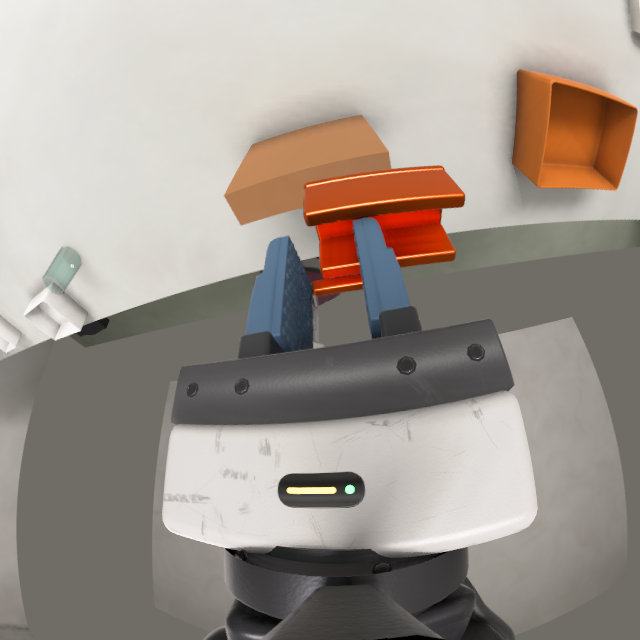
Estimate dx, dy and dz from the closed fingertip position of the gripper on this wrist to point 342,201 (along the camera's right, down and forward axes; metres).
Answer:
(0.004, -0.020, -0.021)

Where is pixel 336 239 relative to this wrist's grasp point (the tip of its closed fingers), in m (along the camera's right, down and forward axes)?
(0.004, -0.015, 0.018)

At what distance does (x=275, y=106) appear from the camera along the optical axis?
0.695ft

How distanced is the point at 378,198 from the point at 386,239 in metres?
0.037

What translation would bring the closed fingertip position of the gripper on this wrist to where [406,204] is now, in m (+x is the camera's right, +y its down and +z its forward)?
(0.031, -0.018, -0.025)

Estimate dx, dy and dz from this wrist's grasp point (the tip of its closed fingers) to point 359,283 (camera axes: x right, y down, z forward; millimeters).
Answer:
(15, 11, 8)

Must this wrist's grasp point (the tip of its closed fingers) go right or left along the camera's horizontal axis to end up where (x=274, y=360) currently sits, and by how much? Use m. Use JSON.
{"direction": "left", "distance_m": 0.017}

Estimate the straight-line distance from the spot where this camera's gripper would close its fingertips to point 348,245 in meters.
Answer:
0.019

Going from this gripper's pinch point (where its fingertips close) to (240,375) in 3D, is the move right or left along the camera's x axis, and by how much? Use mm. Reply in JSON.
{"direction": "left", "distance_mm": 27}

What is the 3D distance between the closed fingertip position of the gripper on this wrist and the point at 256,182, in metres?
0.095

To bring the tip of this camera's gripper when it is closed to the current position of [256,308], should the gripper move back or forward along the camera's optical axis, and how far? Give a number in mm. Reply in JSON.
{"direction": "back", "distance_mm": 34}

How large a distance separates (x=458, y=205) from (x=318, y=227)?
0.074 metres

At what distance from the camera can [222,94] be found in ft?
0.636

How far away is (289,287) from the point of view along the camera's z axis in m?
0.102

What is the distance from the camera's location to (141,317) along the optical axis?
6.658 feet

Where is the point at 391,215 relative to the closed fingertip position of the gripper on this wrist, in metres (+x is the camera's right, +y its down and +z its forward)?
(0.033, -0.026, 0.008)

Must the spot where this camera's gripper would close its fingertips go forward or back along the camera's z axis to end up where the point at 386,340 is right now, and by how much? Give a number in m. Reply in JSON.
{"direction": "back", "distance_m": 0.061}

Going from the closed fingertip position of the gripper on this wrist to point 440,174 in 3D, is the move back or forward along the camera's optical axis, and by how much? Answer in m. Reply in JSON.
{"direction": "back", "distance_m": 0.020}

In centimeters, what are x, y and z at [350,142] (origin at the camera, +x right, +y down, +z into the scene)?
(2.3, -13.5, 17.6)

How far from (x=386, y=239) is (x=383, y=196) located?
0.036 m
